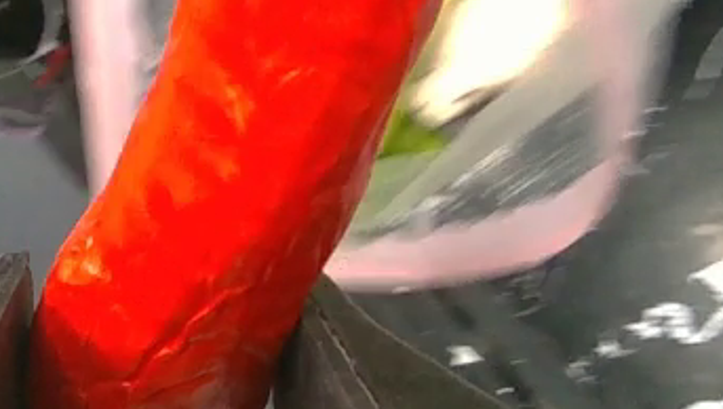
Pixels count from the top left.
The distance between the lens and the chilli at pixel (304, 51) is 0.091 metres.
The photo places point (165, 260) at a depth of 0.102 metres.
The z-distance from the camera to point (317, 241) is 0.105 metres.
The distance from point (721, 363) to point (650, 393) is 0.033 metres.
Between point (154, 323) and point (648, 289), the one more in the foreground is point (154, 323).
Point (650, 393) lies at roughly 0.440 metres from the camera.
